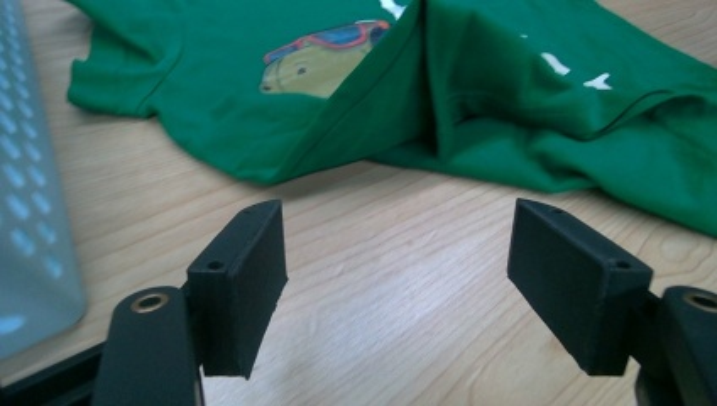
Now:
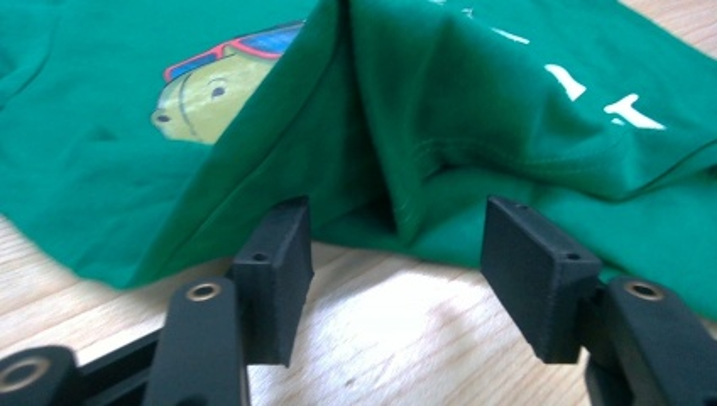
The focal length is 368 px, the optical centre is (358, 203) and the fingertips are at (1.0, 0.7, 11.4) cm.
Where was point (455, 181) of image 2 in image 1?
[473, 125]
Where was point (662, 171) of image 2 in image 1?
[615, 117]
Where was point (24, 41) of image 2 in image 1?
[166, 37]
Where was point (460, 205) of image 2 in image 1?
[477, 140]
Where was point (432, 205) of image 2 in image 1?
[459, 139]
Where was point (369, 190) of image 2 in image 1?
[416, 127]
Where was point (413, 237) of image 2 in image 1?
[447, 159]
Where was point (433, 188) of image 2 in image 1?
[460, 130]
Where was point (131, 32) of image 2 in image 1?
[233, 31]
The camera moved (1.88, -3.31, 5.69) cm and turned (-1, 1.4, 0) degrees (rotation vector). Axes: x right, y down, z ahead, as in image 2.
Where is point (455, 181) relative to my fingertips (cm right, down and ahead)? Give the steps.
In image 1: (473, 125)
Lens distortion: small
Without the rotation = (473, 125) rotated by (1, -1.4, 0) degrees = (464, 119)
Disparity in y = 119 - 181 = -62 px
Pixels from centre = 119 - 203 = -84 px
Depth = (focal length * move down - pixels from centre * move ahead) / disparity = (368 * (-3.31) - (-84) * 5.69) / (-62) = (-1218.08 - (-477.96)) / (-62) = -740.12 / (-62) = 11.9 cm
Right of the camera = (x - centre x) * depth / focal length = (455 - 358) * 11.9 / 368 = 3.1 cm
Down from the camera = (y - centre y) * depth / focal length = (181 - 203) * 11.9 / 368 = -0.7 cm
From the fingertips = (right, down, depth) - fingertips = (3.1, -0.7, 11.9) - (1.0, 0.7, 11.4) = (2.1, -1.4, 0.5) cm
Between the fingers? maybe
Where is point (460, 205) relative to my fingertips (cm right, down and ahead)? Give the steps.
In image 1: (477, 140)
Lens distortion: small
Without the rotation = (477, 140) rotated by (1, -1.4, 0) degrees = (467, 134)
Disparity in y = 134 - 205 = -71 px
Pixels from centre = 134 - 203 = -69 px
Depth = (focal length * move down - pixels from centre * move ahead) / disparity = (368 * (-3.31) - (-69) * 5.69) / (-71) = (-1218.08 - (-392.61)) / (-71) = -825.47 / (-71) = 11.6 cm
Right of the camera = (x - centre x) * depth / focal length = (460 - 358) * 11.6 / 368 = 3.2 cm
Down from the camera = (y - centre y) * depth / focal length = (205 - 203) * 11.6 / 368 = 0.1 cm
From the fingertips = (right, down, depth) - fingertips = (3.2, 0.1, 11.6) - (1.0, 0.7, 11.4) = (2.2, -0.6, 0.2) cm
Between the fingers? maybe
